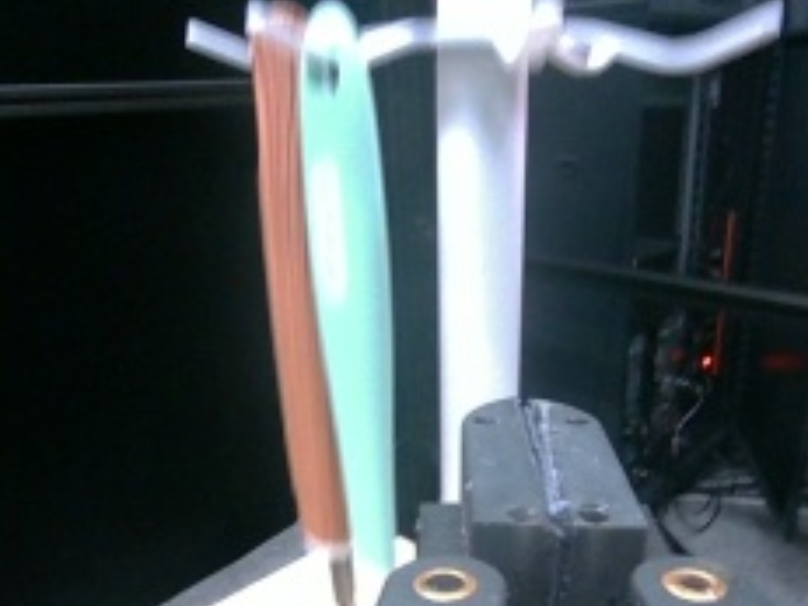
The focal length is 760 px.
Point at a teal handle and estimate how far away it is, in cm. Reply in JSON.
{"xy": [341, 187], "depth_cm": 13.0}
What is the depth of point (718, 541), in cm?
182.3
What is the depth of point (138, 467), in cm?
132.8
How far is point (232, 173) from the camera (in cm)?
131.7
